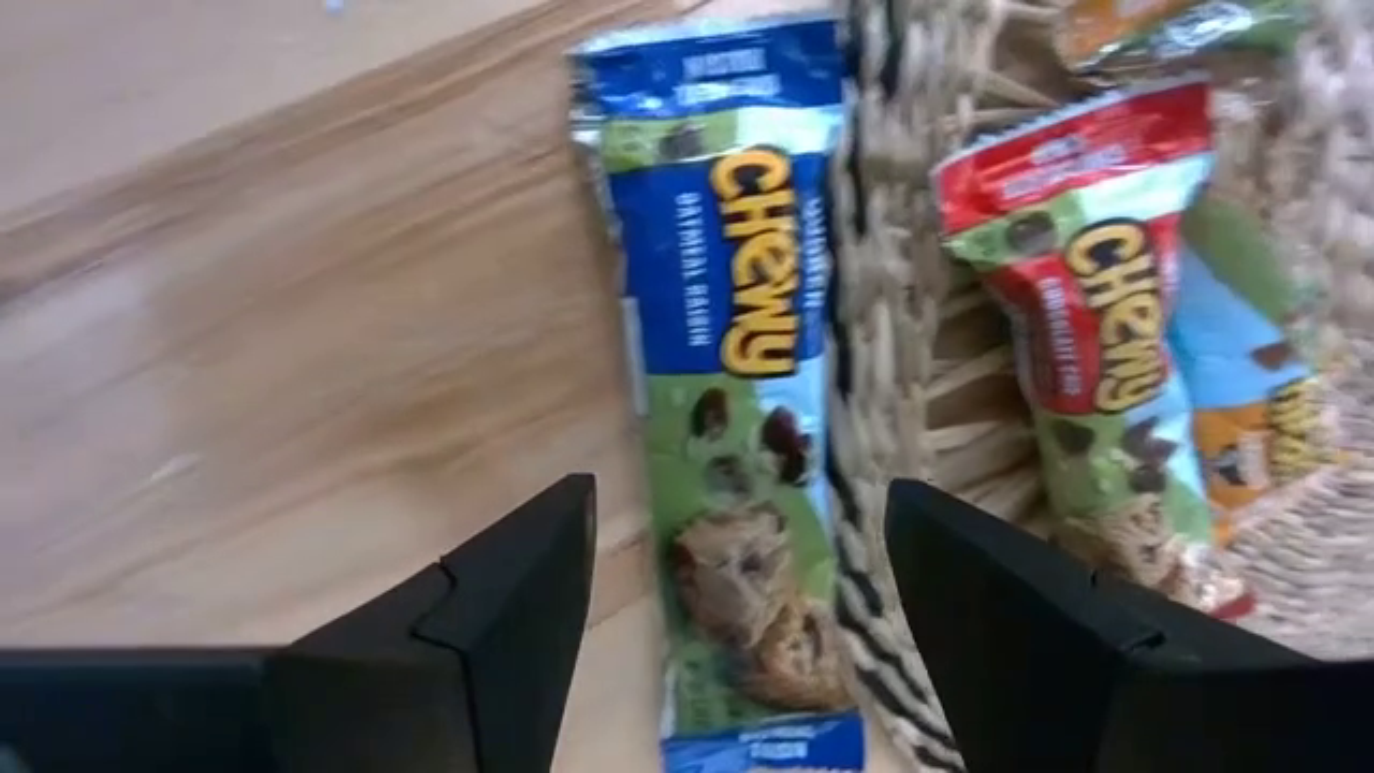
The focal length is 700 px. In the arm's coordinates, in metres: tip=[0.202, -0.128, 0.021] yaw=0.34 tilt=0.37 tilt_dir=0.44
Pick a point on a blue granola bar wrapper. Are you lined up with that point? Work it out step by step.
Blue granola bar wrapper: pixel (709, 117)
Where the gripper would land: (748, 504)
Offset right in the image: about -0.004 m
Offset up in the image: about 0.059 m
Image right, in the arm's axes = (cos(yaw), sin(yaw)) = (cos(0.34), sin(0.34)) = (0.943, 0.333)
Image up, in the arm's axes = (-sin(yaw), cos(yaw)) = (-0.333, 0.943)
Move = offset right * image right + offset up * image up = -0.004 * (0.943, 0.333) + 0.059 * (-0.333, 0.943) = (-0.023, 0.054) m
New position = tip + move = (0.202, -0.128) + (-0.023, 0.054) = (0.179, -0.074) m
Length of the move = sqrt((-0.023)^2 + 0.054^2) = 0.059 m
Lined up (within 0.02 m)? 0.059 >= 0.02, so no
